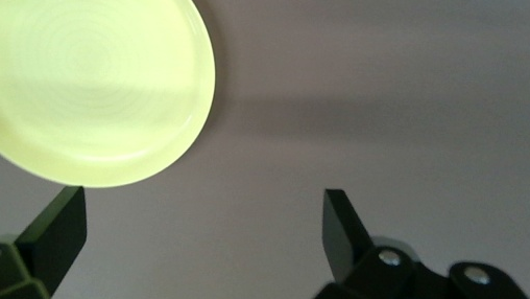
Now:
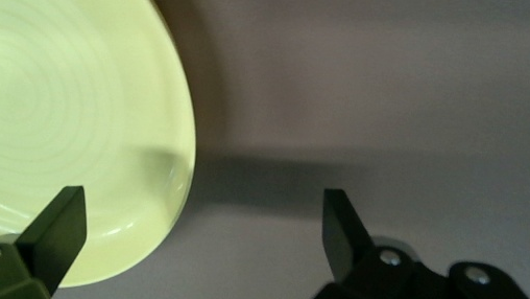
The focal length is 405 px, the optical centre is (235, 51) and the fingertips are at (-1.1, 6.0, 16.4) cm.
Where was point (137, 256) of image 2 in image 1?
[165, 164]
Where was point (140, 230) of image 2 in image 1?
[169, 147]
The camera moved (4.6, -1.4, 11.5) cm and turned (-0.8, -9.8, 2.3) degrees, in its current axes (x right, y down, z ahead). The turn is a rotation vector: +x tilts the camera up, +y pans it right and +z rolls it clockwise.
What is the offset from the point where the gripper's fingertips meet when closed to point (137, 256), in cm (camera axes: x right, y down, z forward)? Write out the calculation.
Same point in image 1: (165, 164)
Lens distortion: small
With the camera's turn undone = (165, 164) rotated by (0.8, 9.8, -2.3) degrees = (239, 158)
Disparity in x = 239 - 137 = 102 px
Pixels from centre = 239 - 235 = 4 px
Depth = (focal length * move right - pixels from centre * move ahead) / disparity = (405 * 4.6 - 4 * 11.5) / 102 = (1863 - 46) / 102 = 1817 / 102 = 17.8 cm
Right of the camera = (x - centre x) * depth / focal length = (137 - 235) * 17.8 / 405 = -4.3 cm
Down from the camera = (y - centre y) * depth / focal length = (256 - 51) * 17.8 / 405 = 9.0 cm
From the fingertips = (right, down, depth) - fingertips = (-4.3, 9.0, 17.8) - (-1.1, 6.0, 16.4) = (-3.2, 3.0, 1.4) cm
Between the fingers? no
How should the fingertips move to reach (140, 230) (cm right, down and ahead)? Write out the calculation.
Same point in image 1: (169, 147)
Lens distortion: small
With the camera's turn undone = (169, 147) rotated by (0.8, 9.8, -2.3) degrees = (243, 141)
Disparity in x = 243 - 140 = 103 px
Pixels from centre = 243 - 235 = 8 px
Depth = (focal length * move right - pixels from centre * move ahead) / disparity = (405 * 4.6 - 8 * 11.5) / 103 = (1863 - 92) / 103 = 1771 / 103 = 17.2 cm
Right of the camera = (x - centre x) * depth / focal length = (140 - 235) * 17.2 / 405 = -4.0 cm
Down from the camera = (y - centre y) * depth / focal length = (230 - 51) * 17.2 / 405 = 7.6 cm
From the fingertips = (right, down, depth) - fingertips = (-4.0, 7.6, 17.2) - (-1.1, 6.0, 16.4) = (-2.9, 1.6, 0.8) cm
Between the fingers? maybe
